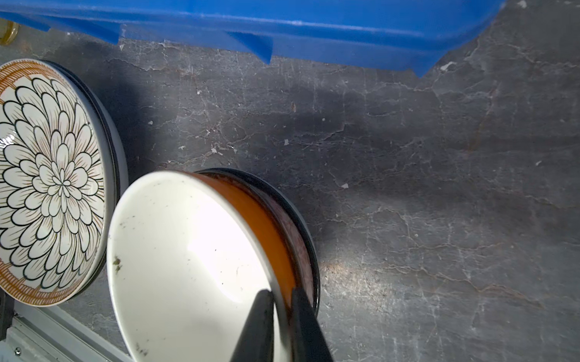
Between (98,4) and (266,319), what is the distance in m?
0.15

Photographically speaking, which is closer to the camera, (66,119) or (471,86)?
(471,86)

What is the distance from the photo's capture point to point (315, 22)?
8.7cm

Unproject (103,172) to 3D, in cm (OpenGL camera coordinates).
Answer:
(-14.0, 0.7, -19.1)

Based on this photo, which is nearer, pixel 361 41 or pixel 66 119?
pixel 361 41

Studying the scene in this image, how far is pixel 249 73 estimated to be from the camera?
0.20 metres

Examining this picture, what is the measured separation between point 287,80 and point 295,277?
0.443ft

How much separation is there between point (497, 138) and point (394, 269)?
9.9 cm

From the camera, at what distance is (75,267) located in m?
0.24

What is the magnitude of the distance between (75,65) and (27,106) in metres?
0.06

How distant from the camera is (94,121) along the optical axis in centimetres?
19.3

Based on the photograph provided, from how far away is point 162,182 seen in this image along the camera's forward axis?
0.13 metres

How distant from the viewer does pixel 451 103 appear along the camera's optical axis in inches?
6.39

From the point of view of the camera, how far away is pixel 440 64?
0.529 feet

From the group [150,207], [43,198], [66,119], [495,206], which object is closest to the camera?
[150,207]

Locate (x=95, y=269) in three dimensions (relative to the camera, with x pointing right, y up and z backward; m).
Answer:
(-0.159, -0.068, -0.214)

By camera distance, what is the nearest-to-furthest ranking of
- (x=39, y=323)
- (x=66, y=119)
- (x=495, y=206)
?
(x=495, y=206)
(x=66, y=119)
(x=39, y=323)

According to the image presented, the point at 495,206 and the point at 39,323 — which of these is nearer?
the point at 495,206

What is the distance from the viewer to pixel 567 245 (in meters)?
0.15

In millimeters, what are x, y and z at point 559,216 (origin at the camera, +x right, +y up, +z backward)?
(152, -18, -154)

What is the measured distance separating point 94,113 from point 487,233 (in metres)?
0.29

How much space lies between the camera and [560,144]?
149 millimetres

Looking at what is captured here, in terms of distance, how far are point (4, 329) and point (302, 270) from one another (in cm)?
43.4
